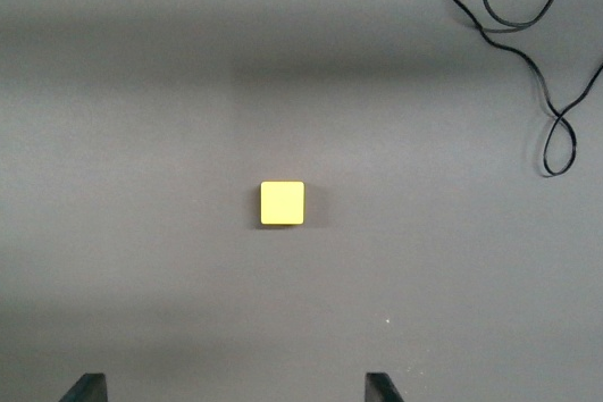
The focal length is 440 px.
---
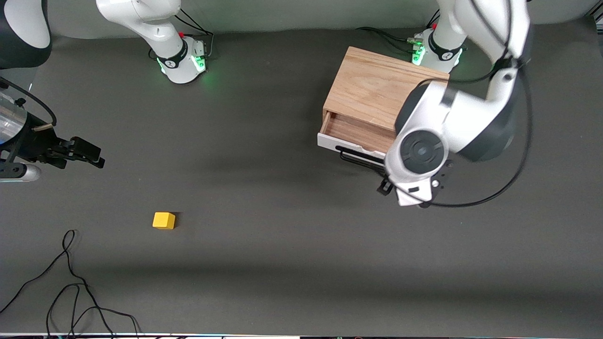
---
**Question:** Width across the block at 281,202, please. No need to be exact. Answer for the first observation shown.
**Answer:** 0.05 m

